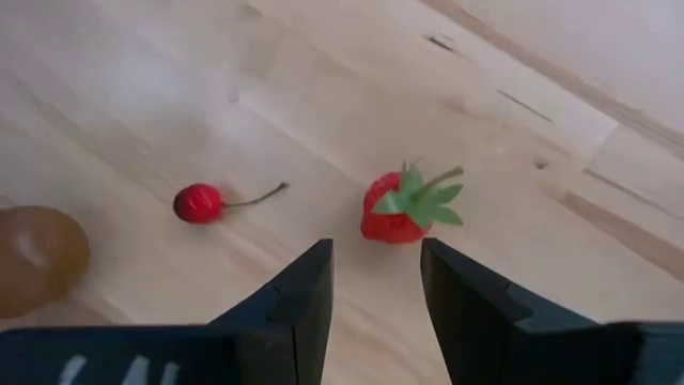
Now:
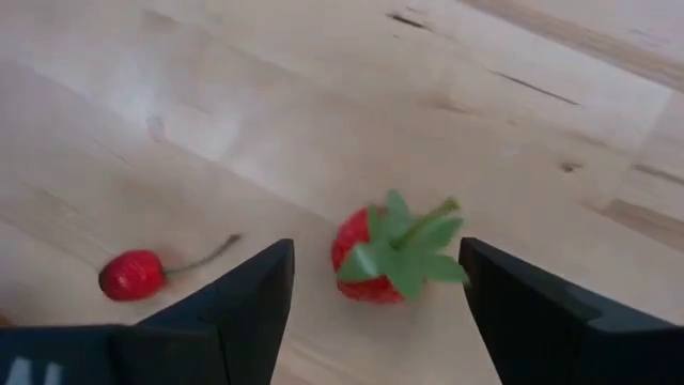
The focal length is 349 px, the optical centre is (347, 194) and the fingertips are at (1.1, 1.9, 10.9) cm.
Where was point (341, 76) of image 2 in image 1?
[382, 75]
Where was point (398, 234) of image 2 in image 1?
[416, 189]
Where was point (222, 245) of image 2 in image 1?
[273, 190]
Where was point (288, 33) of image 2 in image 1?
[347, 37]
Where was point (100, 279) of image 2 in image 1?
[175, 203]
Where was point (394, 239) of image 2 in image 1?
[413, 193]
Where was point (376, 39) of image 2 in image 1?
[413, 52]
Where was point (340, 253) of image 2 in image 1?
[374, 197]
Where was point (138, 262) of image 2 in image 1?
[205, 193]
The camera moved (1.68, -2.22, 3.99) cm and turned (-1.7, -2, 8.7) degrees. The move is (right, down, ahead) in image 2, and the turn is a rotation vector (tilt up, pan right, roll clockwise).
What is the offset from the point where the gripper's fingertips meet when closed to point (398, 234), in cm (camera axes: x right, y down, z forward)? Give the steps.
Same point in image 1: (416, 189)
Lens distortion: small
Without the rotation = (416, 189) rotated by (1.7, 2, -8.7) degrees = (426, 167)
Disparity in y = 167 - 234 = -67 px
Pixels from centre = 167 - 194 = -27 px
Depth = (focal length · move down - pixels from centre · move ahead) / disparity = (349 · (-2.22) - (-27) · 3.99) / (-67) = (-774.78 - (-107.73)) / (-67) = -667.05 / (-67) = 10.0 cm
Right of the camera = (x - centre x) · depth / focal length = (398 - 347) · 10.0 / 349 = 1.5 cm
Down from the camera = (y - centre y) · depth / focal length = (234 - 194) · 10.0 / 349 = 1.1 cm
Offset = (right, down, depth) - fingertips = (1.5, 1.1, 10.0) - (1.1, 1.9, 10.9) = (0.4, -0.8, -0.9) cm
Between the fingers? yes
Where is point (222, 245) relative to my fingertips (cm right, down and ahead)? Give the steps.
Same point in image 1: (273, 190)
Lens distortion: small
Without the rotation = (273, 190) rotated by (1.7, 2, -8.7) degrees = (285, 190)
Disparity in x = 285 - 222 = 63 px
Pixels from centre = 285 - 347 = -62 px
Depth = (focal length · move right - pixels from centre · move ahead) / disparity = (349 · 1.68 - (-62) · 3.99) / 63 = (586.32 - (-247.38)) / 63 = 833.7 / 63 = 13.2 cm
Right of the camera = (x - centre x) · depth / focal length = (222 - 347) · 13.2 / 349 = -4.7 cm
Down from the camera = (y - centre y) · depth / focal length = (245 - 194) · 13.2 / 349 = 1.9 cm
Offset = (right, down, depth) - fingertips = (-4.7, 1.9, 13.2) - (1.1, 1.9, 10.9) = (-5.8, 0.0, 2.3) cm
Between the fingers? no
